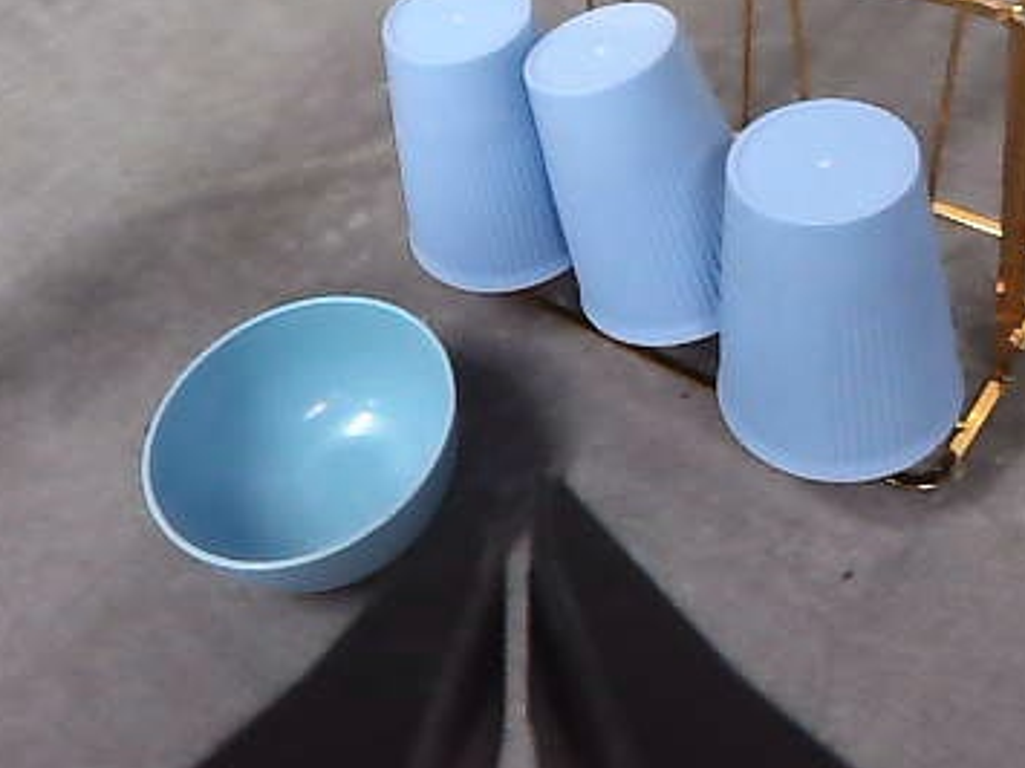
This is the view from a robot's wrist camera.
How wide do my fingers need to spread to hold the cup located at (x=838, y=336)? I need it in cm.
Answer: Close to 6.7 centimetres.
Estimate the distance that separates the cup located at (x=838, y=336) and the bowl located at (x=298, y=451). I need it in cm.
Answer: Approximately 24.1 centimetres.
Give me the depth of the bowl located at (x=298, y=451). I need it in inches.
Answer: 21.1 inches or so.
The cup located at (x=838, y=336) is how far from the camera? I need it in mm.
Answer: It's 394 millimetres away.
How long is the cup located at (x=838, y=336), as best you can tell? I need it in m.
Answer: It measures roughly 0.127 metres.
